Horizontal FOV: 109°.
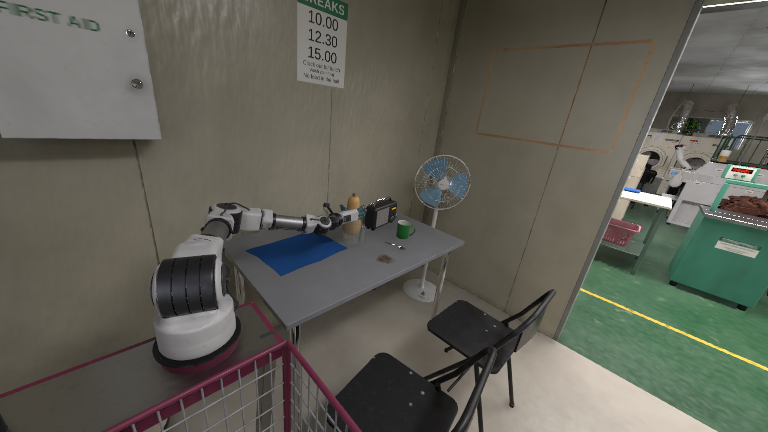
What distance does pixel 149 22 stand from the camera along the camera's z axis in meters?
1.003

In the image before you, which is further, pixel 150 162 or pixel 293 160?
pixel 293 160

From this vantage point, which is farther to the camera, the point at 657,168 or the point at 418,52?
the point at 657,168

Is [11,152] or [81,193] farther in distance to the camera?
[81,193]

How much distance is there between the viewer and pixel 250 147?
1386 millimetres

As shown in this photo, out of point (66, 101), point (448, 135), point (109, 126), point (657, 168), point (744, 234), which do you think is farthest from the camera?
point (657, 168)

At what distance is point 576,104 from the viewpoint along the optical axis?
1.711 m

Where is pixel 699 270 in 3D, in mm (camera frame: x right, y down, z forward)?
(3285, 567, 2870)

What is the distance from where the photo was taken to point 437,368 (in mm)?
1704

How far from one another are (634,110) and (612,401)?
1.684 metres

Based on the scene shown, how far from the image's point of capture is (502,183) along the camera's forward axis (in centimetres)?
211.8

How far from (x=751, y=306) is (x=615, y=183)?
8.630ft

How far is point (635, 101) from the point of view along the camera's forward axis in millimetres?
1524

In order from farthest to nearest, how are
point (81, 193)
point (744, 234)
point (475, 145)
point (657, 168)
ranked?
point (657, 168) → point (744, 234) → point (475, 145) → point (81, 193)

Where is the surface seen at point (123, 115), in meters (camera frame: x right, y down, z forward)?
(-0.877, -0.338, 0.928)

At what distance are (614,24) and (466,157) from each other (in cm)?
112.4

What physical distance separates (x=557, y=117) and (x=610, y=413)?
1776 millimetres

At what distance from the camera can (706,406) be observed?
1665 millimetres

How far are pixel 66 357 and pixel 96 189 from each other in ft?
2.409

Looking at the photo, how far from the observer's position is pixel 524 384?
1666 mm

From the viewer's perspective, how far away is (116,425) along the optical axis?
18.26 inches

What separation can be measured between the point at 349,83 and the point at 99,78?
3.651ft

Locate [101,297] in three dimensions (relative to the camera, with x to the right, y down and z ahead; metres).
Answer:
(-1.193, 0.344, 1.164)
